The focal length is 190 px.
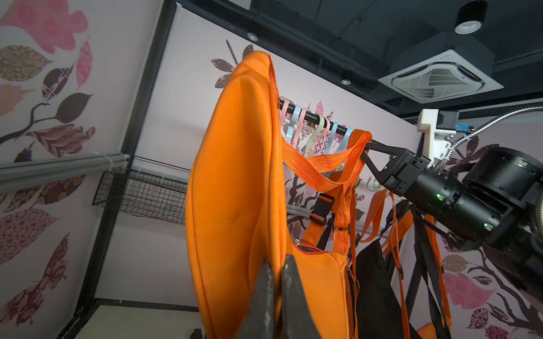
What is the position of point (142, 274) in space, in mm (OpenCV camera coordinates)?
(-461, 368, 664)

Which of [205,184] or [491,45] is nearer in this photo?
[205,184]

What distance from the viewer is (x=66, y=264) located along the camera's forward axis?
1.586 ft

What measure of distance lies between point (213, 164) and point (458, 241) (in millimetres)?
364

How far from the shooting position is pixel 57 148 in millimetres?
356

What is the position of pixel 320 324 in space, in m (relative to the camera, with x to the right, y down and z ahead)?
(0.033, 0.107, 0.133)

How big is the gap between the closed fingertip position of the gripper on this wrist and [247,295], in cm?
2.4

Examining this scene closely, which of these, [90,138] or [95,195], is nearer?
[90,138]

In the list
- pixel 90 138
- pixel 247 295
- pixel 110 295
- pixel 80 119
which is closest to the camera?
pixel 247 295

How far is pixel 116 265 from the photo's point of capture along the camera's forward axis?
638 mm

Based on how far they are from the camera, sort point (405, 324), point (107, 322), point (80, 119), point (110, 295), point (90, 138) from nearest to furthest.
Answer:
point (80, 119) → point (90, 138) → point (405, 324) → point (107, 322) → point (110, 295)

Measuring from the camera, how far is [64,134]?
0.36 meters

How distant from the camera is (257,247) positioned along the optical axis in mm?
97

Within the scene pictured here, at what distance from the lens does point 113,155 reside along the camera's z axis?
51.8 cm

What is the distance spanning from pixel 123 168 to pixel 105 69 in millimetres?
269

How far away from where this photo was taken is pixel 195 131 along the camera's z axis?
661 millimetres

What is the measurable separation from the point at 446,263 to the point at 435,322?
16.44 inches

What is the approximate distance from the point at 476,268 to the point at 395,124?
1.956 feet

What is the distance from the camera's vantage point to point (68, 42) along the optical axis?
31.8cm

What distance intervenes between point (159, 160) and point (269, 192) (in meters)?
0.67

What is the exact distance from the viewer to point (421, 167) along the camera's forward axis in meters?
0.28

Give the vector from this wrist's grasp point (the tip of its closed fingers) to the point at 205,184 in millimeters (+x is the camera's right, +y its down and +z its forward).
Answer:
(-39, -39, 13)

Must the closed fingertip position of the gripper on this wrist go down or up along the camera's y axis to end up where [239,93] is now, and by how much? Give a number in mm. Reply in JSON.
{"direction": "up", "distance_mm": 89}

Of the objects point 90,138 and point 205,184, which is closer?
point 205,184

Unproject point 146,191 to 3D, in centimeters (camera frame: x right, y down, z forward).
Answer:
(-43.0, 9.2, 64.0)

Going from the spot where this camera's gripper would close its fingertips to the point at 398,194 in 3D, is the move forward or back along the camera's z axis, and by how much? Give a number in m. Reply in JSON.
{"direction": "forward", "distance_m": 0.195}

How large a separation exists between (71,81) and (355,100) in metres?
0.88
